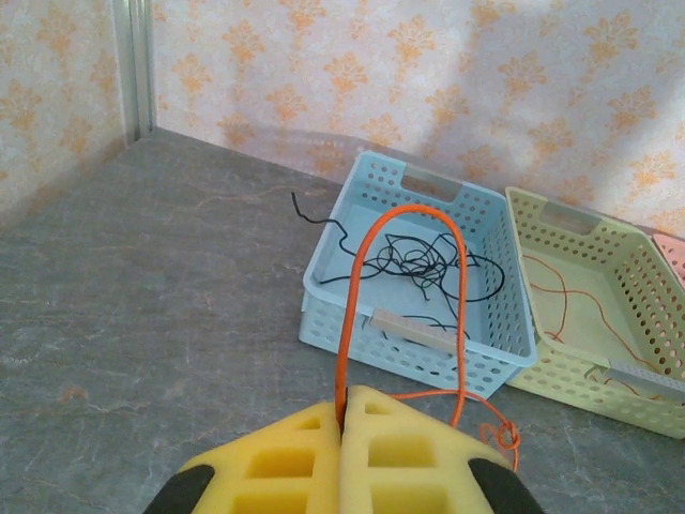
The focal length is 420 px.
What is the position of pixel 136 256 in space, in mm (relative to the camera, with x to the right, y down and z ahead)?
(-215, -2, 448)

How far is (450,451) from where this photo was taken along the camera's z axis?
0.066m

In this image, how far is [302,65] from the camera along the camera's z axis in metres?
0.563

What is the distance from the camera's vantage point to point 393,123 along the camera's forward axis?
1.920 ft

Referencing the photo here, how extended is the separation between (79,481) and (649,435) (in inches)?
20.18

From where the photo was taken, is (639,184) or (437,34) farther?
(639,184)

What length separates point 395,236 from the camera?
0.573 meters

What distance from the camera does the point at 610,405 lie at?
409mm

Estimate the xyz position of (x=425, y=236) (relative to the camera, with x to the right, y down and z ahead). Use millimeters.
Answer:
(124, -31, 592)

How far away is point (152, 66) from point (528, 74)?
1.675ft

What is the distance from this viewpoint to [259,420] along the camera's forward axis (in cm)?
34.5

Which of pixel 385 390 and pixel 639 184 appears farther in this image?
pixel 639 184

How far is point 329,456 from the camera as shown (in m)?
0.066

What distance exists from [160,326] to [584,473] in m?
0.410

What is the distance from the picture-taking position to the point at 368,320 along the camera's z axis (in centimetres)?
35.2

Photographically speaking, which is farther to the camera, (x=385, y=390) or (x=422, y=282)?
(x=422, y=282)

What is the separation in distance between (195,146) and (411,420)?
64.2 centimetres
